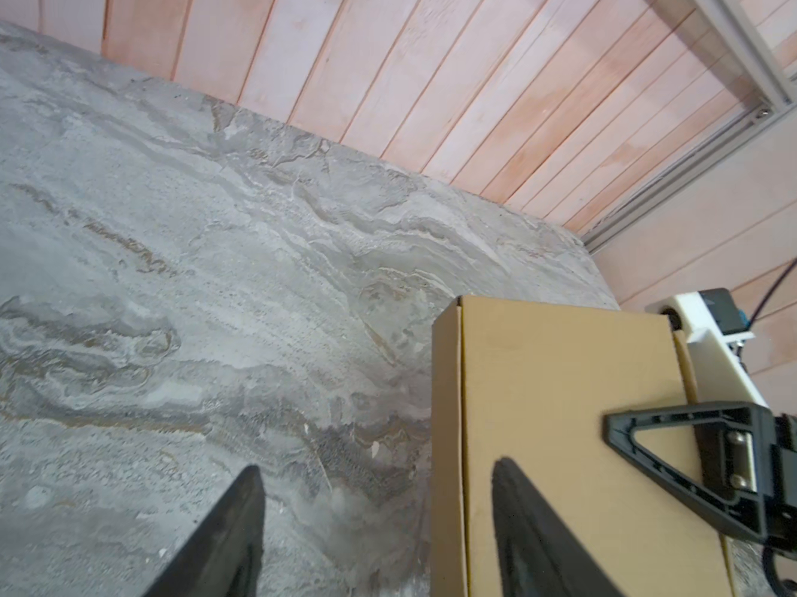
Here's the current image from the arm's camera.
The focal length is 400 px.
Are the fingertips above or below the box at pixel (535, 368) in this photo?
below

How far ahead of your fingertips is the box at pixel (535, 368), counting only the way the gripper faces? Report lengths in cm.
11.6 cm

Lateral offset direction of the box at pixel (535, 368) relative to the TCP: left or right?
right

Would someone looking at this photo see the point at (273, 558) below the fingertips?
yes

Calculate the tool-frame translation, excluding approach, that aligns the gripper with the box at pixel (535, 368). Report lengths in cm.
9.0 cm to the right, then 7.3 cm down

